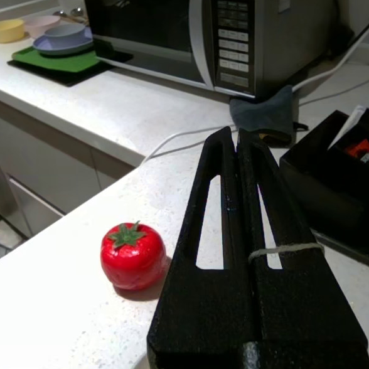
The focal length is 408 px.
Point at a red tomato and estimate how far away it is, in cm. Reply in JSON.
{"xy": [131, 255], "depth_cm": 44.8}
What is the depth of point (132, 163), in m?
0.74
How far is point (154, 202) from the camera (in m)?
0.61
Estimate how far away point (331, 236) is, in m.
0.51
